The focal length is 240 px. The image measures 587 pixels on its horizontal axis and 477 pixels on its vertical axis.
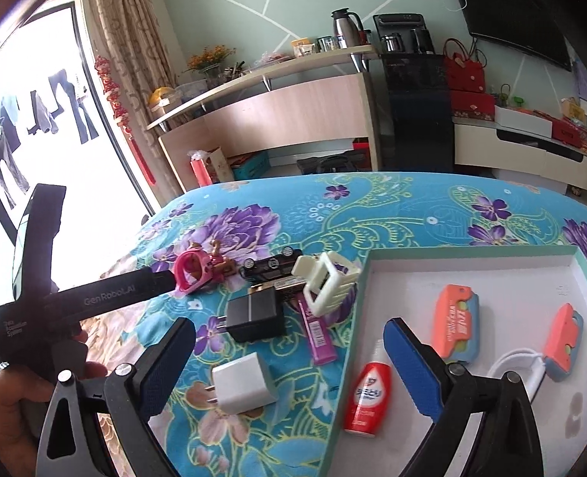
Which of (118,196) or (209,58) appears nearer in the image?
(209,58)

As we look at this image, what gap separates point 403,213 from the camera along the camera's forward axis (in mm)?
289

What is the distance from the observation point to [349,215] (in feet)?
1.038

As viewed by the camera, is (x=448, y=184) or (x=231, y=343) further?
(x=448, y=184)

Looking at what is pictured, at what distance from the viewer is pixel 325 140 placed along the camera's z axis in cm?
154.5

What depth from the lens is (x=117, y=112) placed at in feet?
3.330

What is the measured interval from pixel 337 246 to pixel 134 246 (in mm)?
420

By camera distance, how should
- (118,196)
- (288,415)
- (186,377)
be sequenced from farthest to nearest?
(118,196)
(186,377)
(288,415)

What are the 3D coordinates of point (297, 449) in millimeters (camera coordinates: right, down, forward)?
(4, 148, 116)

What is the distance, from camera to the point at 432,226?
25.7 cm

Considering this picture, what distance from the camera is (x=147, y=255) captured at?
37.5cm

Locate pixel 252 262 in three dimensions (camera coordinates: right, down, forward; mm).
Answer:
(-44, 26, 249)

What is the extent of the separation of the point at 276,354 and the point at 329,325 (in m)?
0.055

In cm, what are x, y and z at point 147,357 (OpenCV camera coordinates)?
(-5.7, 4.5, 7.0)

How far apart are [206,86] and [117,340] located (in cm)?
177.5

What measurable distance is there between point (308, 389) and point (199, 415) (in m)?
0.099

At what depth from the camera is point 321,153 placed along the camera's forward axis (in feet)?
5.354

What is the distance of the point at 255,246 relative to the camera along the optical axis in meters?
0.325

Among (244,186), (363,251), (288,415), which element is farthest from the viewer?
(244,186)

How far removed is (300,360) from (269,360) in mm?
29

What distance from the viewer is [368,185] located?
362 millimetres

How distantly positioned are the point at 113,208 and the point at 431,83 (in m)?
2.088

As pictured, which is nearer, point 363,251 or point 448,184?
point 363,251
